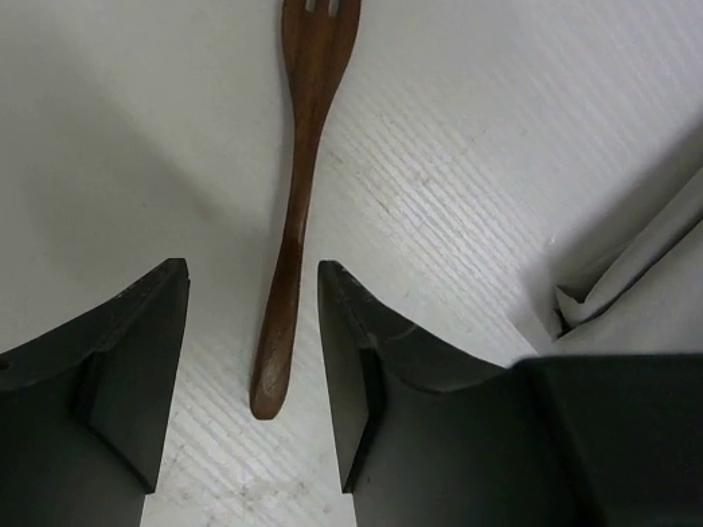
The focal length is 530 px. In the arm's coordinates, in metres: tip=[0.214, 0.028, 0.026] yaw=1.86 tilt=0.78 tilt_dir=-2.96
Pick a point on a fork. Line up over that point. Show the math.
Fork: at (320, 35)
Going straight down, the gripper lands at: (255, 255)
Gap right in the image: about 0.020 m
Gap up in the image: about 0.067 m
Image right, in the arm's axes = (cos(yaw), sin(yaw)) = (cos(1.86), sin(1.86)) = (-0.285, 0.958)
Image up, in the arm's axes = (-sin(yaw), cos(yaw)) = (-0.958, -0.285)
Move = gap right * image right + gap up * image up = 0.020 * (-0.285, 0.958) + 0.067 * (-0.958, -0.285) = (-0.070, 0.000) m
Goal = tip + move = (0.214, 0.028) + (-0.070, 0.000) = (0.144, 0.028) m
Length of the move = sqrt((-0.070)^2 + 0.000^2) = 0.070 m
Lined up before moving (within 0.02 m)? 0.070 >= 0.02, so no
